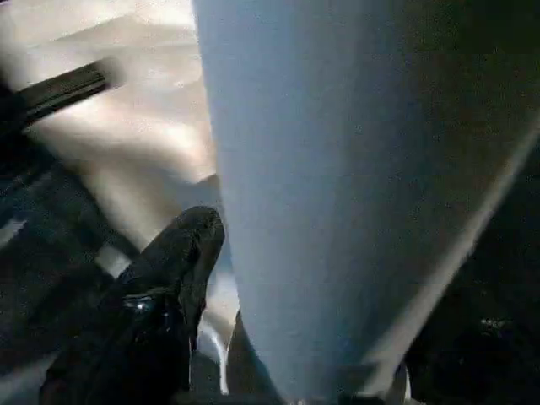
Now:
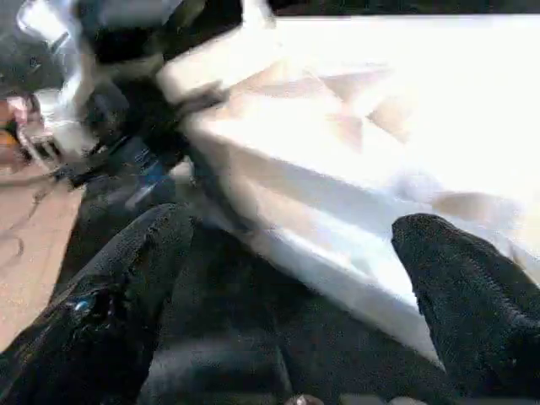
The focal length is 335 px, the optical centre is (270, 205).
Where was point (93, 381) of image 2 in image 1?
on the gripper
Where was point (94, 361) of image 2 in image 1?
on the gripper
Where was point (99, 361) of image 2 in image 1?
on the gripper
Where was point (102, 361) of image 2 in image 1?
on the gripper
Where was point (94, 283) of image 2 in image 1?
on the gripper
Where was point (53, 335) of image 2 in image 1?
on the gripper
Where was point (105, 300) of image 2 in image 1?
on the gripper
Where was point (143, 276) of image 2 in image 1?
on the gripper
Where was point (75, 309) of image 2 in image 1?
on the gripper
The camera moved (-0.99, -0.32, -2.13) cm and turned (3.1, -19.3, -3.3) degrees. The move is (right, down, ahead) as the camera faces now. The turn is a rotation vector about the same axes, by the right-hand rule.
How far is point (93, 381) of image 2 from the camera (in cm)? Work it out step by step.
Same point in image 1: it moves with the camera, so can't triangulate
Depth by eye ≈ 5.8 cm
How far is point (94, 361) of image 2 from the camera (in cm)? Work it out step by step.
Same point in image 1: it moves with the camera, so can't triangulate
Depth by eye ≈ 5.8 cm
